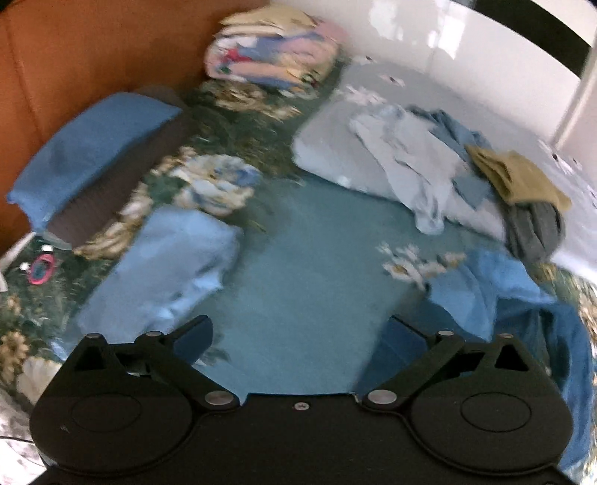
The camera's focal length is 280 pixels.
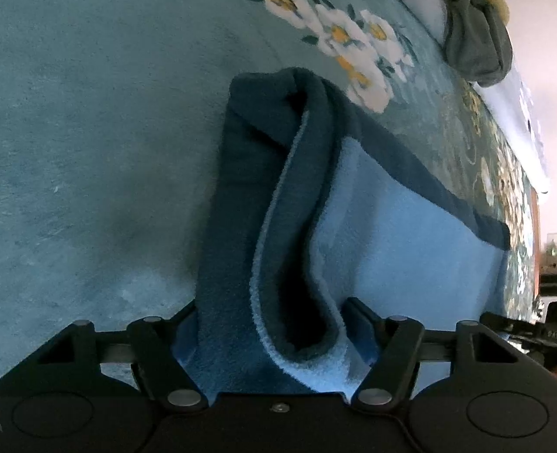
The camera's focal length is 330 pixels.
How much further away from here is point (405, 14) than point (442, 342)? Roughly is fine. around 270 mm
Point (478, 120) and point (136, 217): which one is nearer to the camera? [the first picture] point (136, 217)
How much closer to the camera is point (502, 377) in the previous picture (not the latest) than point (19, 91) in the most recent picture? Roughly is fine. 42 mm
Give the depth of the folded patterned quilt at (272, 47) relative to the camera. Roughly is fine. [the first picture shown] around 771 mm
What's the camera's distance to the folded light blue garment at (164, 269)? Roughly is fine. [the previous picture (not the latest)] around 397 mm
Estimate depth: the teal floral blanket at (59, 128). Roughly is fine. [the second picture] around 116 mm
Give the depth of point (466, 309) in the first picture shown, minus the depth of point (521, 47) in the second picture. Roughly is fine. -1498 mm
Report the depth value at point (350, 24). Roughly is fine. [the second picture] around 268 mm
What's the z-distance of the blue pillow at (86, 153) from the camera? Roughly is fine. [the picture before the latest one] around 389 mm
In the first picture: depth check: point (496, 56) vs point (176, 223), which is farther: point (496, 56)
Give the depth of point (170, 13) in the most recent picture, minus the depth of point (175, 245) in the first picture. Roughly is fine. -275 mm
